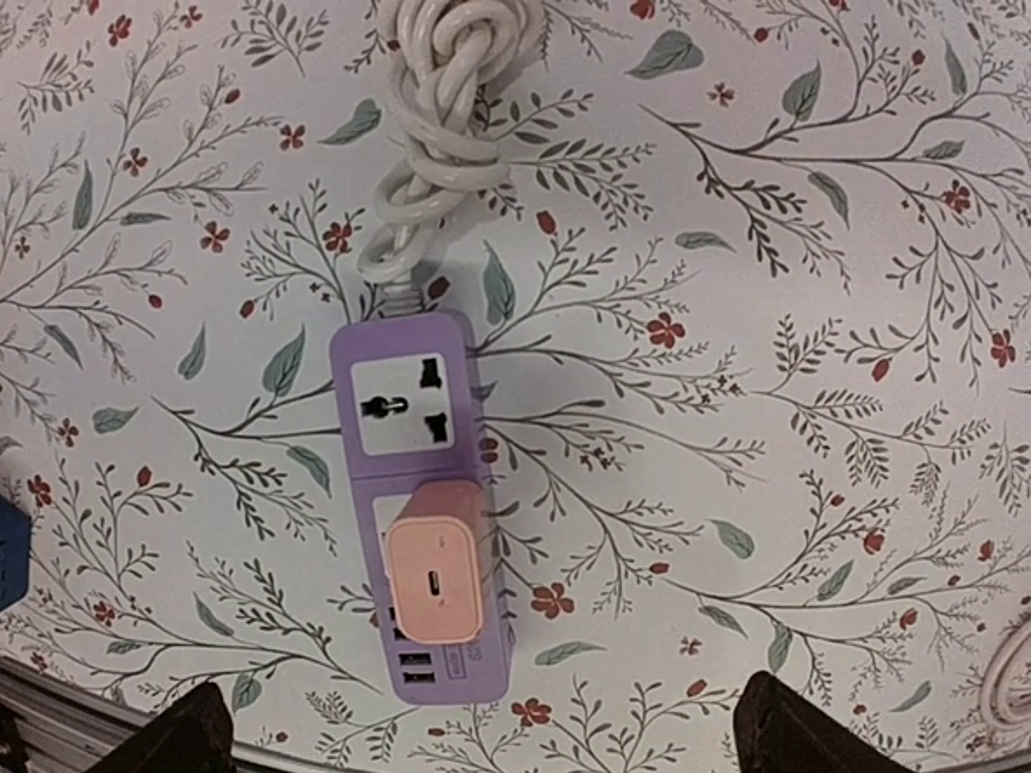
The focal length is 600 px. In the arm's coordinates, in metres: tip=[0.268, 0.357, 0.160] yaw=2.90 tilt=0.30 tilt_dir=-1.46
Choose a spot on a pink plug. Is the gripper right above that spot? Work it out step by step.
Pink plug: pixel (432, 538)
Going straight down, the gripper lands at: (520, 487)
Gap right in the image ≈ -0.023 m
Gap up in the image ≈ 0.005 m (as if seen from straight overhead; perspective puts the point's pixel below the landing spot)
Image right, in the arm's axes = (cos(yaw), sin(yaw)) = (cos(2.90), sin(2.90)) = (-0.971, 0.239)
Image up, in the arm's axes = (-sin(yaw), cos(yaw)) = (-0.239, -0.971)
Move = gap right · image right + gap up · image up = -0.023 · (-0.971, 0.239) + 0.005 · (-0.239, -0.971) = (0.021, -0.010) m
New position = tip + move = (0.268, 0.357) + (0.021, -0.010) = (0.289, 0.347) m
Distance to move = √(0.021² + (-0.010)²) = 0.023 m
Lined up (within 0.02 m)? 0.023 ≥ 0.02, so no
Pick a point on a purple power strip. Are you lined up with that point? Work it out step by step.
Purple power strip: pixel (410, 434)
Going straight down, the gripper lands at: (520, 487)
Gap right in the image ≈ -0.038 m
Gap up in the image ≈ 0.028 m
Image right, in the arm's axes = (cos(yaw), sin(yaw)) = (cos(2.90), sin(2.90)) = (-0.971, 0.239)
Image up, in the arm's axes = (-sin(yaw), cos(yaw)) = (-0.239, -0.971)
Move = gap right · image right + gap up · image up = -0.038 · (-0.971, 0.239) + 0.028 · (-0.239, -0.971) = (0.030, -0.036) m
New position = tip + move = (0.268, 0.357) + (0.030, -0.036) = (0.298, 0.321) m
Distance to move = √(0.030² + (-0.036)²) = 0.047 m
Lined up (within 0.02 m)? 0.047 ≥ 0.02, so no
